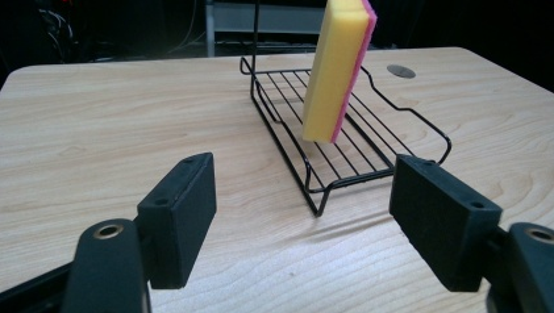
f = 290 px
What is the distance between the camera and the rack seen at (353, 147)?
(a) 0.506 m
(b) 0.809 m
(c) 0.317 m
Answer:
c
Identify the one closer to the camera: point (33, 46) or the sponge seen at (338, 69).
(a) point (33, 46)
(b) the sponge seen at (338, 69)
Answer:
b
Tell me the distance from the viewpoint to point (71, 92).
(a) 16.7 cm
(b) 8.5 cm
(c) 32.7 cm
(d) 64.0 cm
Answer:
c
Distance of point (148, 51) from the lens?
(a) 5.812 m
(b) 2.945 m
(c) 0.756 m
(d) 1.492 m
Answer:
d
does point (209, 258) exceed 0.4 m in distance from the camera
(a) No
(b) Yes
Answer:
a
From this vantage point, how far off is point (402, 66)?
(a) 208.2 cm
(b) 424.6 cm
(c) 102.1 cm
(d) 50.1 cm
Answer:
d
